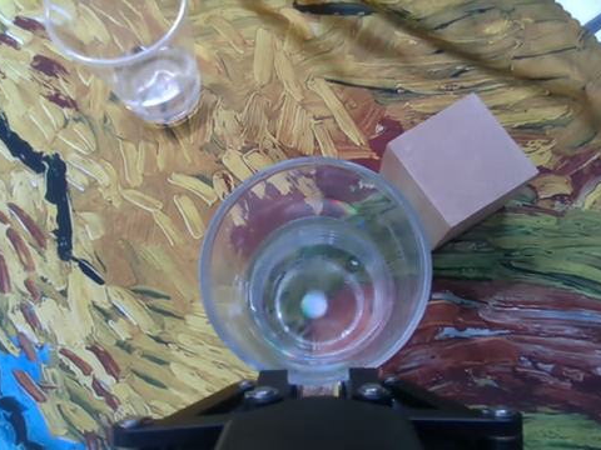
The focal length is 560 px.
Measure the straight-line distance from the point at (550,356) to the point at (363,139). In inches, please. Roughly 6.9 inches in a straight line.
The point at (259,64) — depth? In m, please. Somewhere near 0.390 meters.
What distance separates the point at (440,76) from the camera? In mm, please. 376 millimeters, roughly.
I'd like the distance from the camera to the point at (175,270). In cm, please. That's 35.3 centimeters.
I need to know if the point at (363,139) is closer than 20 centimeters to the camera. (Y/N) N
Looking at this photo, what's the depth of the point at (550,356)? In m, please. That's 0.329 meters.
